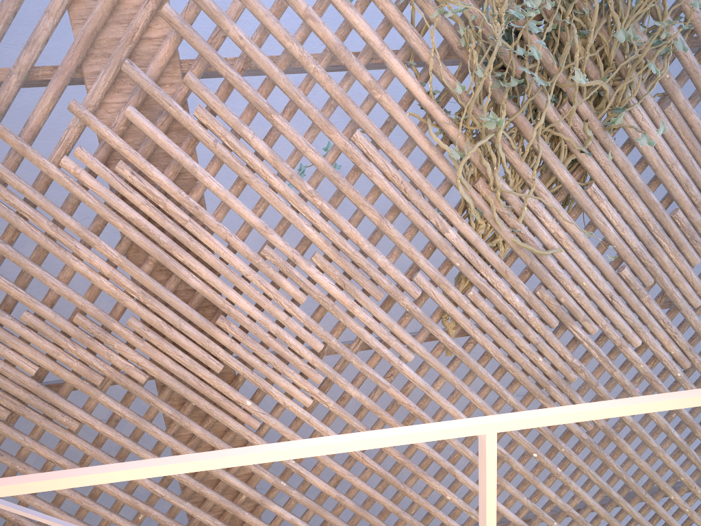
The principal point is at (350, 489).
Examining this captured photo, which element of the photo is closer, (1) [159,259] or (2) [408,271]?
(1) [159,259]

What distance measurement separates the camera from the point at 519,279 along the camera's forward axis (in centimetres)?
187

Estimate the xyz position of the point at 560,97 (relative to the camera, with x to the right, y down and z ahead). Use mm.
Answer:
(614, -1146, 1647)

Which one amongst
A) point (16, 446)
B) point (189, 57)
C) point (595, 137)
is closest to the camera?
point (595, 137)

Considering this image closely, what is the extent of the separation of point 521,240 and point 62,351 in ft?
4.66

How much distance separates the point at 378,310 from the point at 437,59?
658mm

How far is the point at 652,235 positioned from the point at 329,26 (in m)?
1.89

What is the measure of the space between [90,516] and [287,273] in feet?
7.89

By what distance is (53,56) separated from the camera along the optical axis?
8.41ft

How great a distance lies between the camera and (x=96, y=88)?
1434 mm

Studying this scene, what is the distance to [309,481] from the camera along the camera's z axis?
74.9 inches

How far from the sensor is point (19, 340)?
5.11 feet

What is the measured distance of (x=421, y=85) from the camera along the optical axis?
1545 millimetres

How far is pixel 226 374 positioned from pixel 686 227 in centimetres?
159

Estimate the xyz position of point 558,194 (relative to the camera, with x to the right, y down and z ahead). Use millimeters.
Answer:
(662, -941, 1796)

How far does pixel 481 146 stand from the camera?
5.42ft

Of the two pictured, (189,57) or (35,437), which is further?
(189,57)

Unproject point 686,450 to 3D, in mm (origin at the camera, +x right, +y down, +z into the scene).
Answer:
(1317, -154, 2209)

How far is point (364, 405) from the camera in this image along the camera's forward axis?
1849 millimetres

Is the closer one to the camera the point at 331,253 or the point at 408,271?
the point at 331,253

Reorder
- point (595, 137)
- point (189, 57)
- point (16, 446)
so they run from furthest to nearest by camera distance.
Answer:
point (16, 446)
point (189, 57)
point (595, 137)

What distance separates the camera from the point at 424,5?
148 cm

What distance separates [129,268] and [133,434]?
19.5 inches
